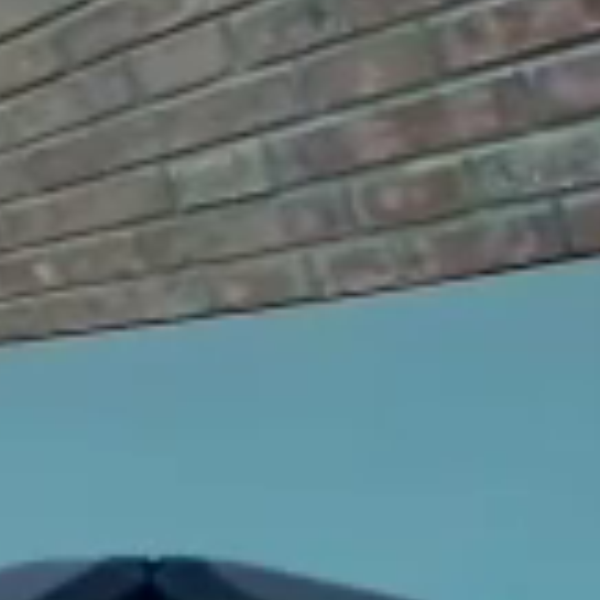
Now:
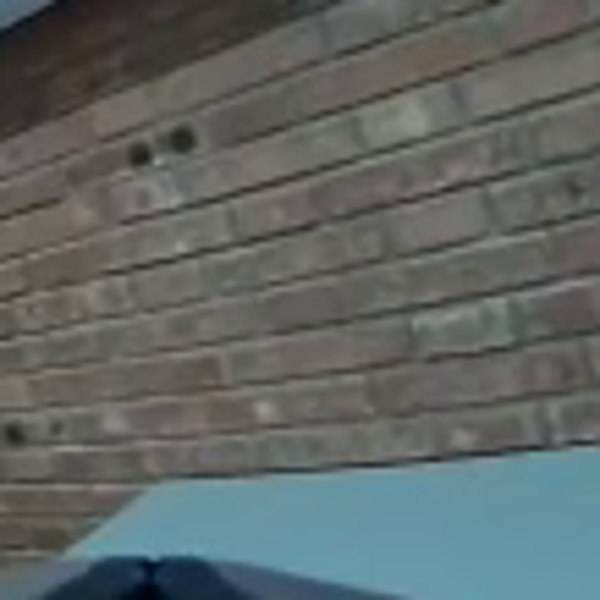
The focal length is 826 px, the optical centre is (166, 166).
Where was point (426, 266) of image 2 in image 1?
[174, 110]
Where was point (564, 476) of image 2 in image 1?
[321, 334]
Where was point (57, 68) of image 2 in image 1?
out of view
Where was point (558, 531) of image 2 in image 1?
[286, 400]
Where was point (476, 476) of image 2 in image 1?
[239, 334]
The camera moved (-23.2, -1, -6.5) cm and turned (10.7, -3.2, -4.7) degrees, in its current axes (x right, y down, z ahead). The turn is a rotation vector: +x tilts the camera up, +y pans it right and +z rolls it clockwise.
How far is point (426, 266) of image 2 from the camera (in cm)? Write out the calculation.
Match in image 1: (174, 110)
Lens distortion: too large to triangulate
Depth by eye ≈ 88.0 cm
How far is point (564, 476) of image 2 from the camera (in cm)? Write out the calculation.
Match in image 1: (321, 334)
Lens distortion: too large to triangulate
Depth by eye ≈ 74.6 cm
